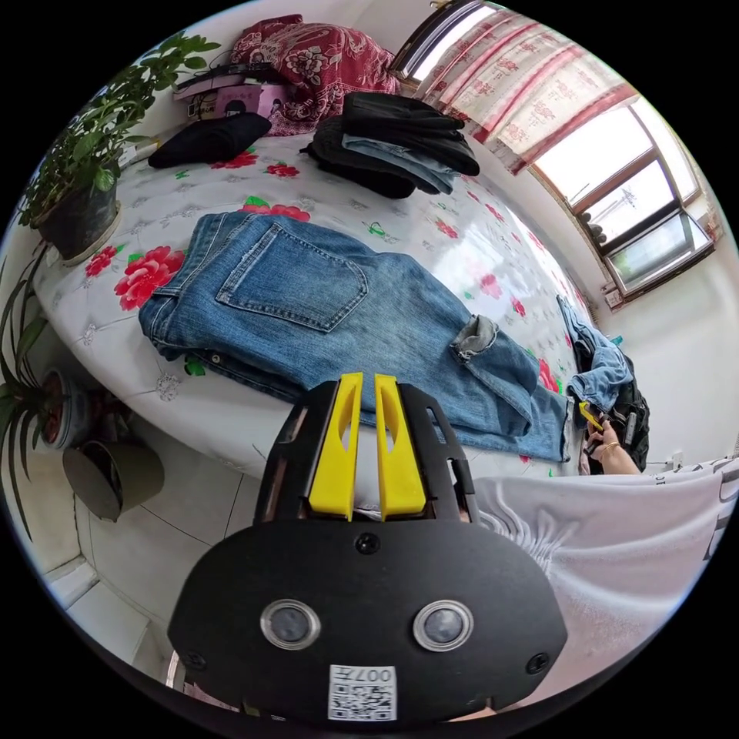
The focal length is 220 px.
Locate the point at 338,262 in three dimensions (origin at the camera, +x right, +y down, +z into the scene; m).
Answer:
(-0.048, -0.160, 0.280)

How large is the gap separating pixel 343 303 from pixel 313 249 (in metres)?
0.10

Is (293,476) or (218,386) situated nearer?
(293,476)

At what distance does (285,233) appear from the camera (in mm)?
251

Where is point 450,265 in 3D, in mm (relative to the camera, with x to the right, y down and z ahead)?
(194, -271, 473)

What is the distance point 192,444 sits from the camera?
195 mm

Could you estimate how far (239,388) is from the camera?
0.22m

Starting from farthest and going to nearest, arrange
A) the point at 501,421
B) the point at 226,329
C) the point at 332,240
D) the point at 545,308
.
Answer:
the point at 545,308
the point at 501,421
the point at 332,240
the point at 226,329

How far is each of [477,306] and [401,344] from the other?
0.28m

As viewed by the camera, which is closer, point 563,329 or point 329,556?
point 329,556

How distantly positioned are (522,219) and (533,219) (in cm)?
11.5

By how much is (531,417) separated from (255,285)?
510 millimetres

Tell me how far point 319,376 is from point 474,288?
1.505ft

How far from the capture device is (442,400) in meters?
0.32

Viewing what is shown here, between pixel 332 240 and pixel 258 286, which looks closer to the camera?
pixel 258 286

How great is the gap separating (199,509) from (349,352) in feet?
3.62

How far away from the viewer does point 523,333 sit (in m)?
0.53

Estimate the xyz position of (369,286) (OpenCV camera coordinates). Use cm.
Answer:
(-0.4, -11.7, 27.1)

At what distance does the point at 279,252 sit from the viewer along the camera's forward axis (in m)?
0.24

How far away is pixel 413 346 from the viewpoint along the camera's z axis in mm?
323

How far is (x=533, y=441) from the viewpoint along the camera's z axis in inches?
16.25

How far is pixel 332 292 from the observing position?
0.802 ft

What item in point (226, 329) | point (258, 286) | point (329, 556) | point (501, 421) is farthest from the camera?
point (501, 421)
